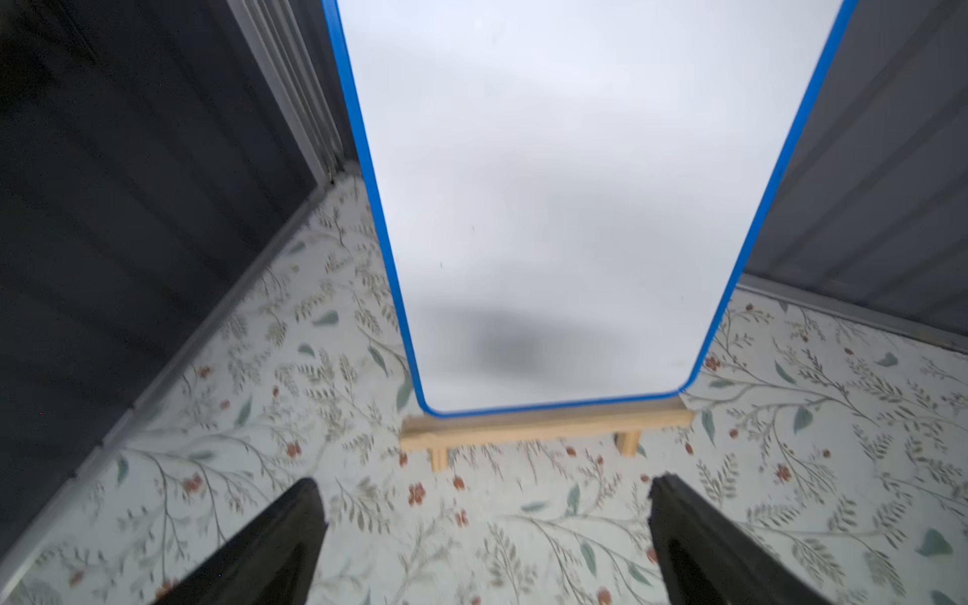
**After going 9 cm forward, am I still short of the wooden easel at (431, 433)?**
Yes

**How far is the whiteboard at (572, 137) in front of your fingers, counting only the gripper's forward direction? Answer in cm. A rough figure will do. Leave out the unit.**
12

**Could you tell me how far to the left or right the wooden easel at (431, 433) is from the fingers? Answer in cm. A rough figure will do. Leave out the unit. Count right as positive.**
-4

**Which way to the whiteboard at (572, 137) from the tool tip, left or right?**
right

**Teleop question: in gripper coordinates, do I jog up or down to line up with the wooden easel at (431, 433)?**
down

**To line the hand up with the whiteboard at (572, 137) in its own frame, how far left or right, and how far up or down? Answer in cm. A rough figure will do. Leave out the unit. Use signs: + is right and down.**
4, -8

